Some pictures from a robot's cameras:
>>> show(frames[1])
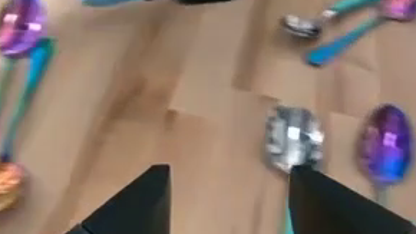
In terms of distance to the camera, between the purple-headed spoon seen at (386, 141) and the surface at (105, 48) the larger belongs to the surface at (105, 48).
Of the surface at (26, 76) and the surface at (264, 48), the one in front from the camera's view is the surface at (26, 76).
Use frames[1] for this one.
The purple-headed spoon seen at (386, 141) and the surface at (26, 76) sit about twenty-nine centimetres from each other.
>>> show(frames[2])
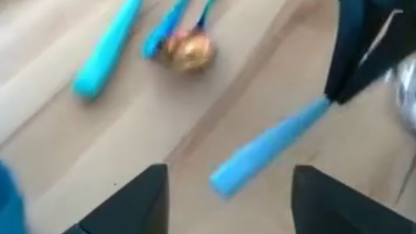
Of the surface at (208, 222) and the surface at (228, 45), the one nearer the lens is the surface at (208, 222).
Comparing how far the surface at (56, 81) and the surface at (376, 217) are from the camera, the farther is the surface at (56, 81).
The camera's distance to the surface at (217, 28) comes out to thirty-seven centimetres.
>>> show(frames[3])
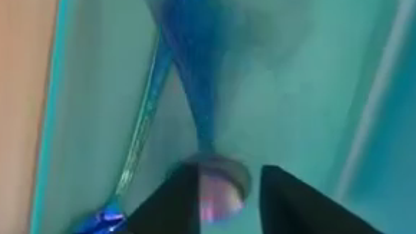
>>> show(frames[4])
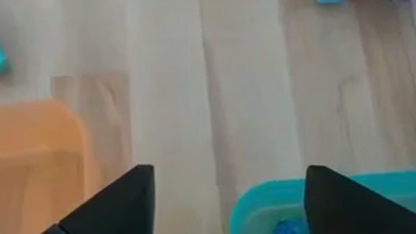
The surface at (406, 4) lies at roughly twenty-seven centimetres from the camera.
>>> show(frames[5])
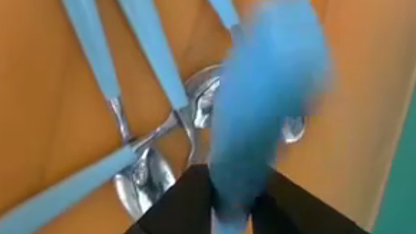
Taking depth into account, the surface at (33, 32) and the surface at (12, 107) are four centimetres apart.
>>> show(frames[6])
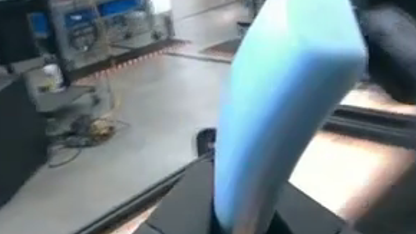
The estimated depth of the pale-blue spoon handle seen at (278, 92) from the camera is six centimetres.
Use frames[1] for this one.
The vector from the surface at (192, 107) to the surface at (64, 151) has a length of eleven centimetres.
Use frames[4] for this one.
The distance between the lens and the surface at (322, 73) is twenty-six centimetres.
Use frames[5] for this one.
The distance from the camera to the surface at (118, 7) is twenty-one centimetres.
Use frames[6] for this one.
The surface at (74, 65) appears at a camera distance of three hundred ninety-six centimetres.
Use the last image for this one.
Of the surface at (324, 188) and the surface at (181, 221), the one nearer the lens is the surface at (181, 221).
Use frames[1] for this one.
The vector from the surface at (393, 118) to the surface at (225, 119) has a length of thirteen centimetres.
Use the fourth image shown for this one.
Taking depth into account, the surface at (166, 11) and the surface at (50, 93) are eight centimetres apart.
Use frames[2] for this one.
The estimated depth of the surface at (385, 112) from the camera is thirty-two centimetres.
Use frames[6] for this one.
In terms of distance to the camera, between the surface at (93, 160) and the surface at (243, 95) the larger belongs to the surface at (93, 160).
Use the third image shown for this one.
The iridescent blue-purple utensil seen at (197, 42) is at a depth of twenty-three centimetres.
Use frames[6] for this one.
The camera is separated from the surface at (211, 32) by five hundred nine centimetres.
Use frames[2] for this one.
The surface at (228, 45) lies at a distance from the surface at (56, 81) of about thirteen centimetres.
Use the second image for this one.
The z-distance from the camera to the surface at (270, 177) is twenty-nine centimetres.
